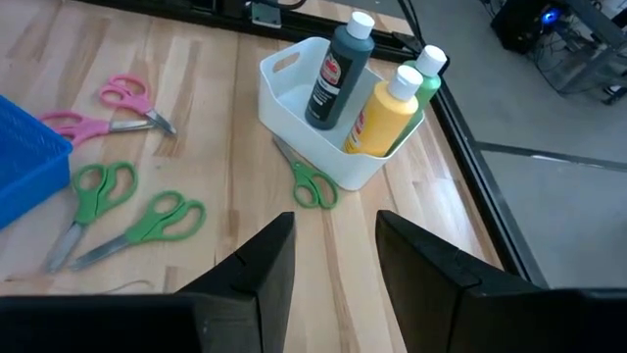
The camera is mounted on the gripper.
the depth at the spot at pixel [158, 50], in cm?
46.7 cm
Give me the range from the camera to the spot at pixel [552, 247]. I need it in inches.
66.9 in
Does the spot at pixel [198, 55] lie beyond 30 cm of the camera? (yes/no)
yes
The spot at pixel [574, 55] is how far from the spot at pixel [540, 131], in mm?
1150 mm
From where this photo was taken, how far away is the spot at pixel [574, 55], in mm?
2875 mm
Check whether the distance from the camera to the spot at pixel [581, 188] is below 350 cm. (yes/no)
yes
